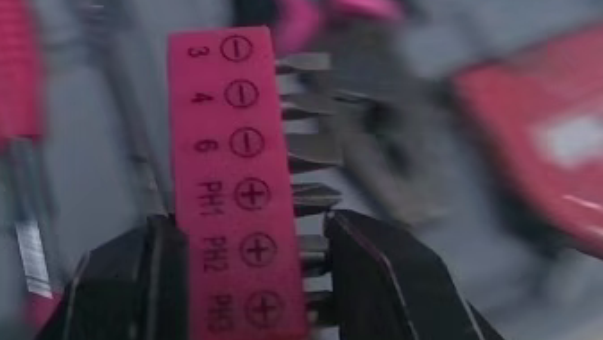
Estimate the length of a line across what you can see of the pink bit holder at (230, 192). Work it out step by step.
Actual size ≈ 1.6 cm
Opposite edges: (174, 199), (291, 185)
Size in the image = sqrt((291 - 174)^2 + (199 - 185)^2) = 118 px
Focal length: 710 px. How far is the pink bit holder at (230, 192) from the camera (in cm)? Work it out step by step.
Distance = focal length * actual size / size in the image = 710 * 1.6 / 118 = 9.6 cm
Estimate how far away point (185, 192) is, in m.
0.098
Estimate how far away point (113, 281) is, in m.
0.077
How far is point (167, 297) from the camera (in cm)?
7.6
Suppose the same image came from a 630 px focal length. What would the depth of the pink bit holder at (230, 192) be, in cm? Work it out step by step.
Distance = focal length * actual size / size in the image = 630 * 1.6 / 118 = 8.5 cm
